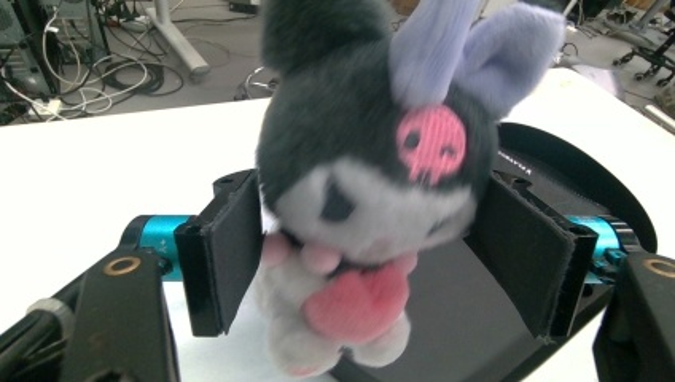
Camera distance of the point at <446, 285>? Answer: roughly 21.8 cm
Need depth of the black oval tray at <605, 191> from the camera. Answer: roughly 29.3 cm
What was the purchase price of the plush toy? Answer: The price of the plush toy cannot be determined from the photo.
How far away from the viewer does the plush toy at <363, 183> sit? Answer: roughly 9.3 cm
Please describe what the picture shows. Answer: A black and white plush character with a pink skull emblem and a pink heart is positioned between the two jaws of a gripper above a white table, with a black tray behind it and cables on the floor in the background.
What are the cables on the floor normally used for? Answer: Carrying electrical power or data.
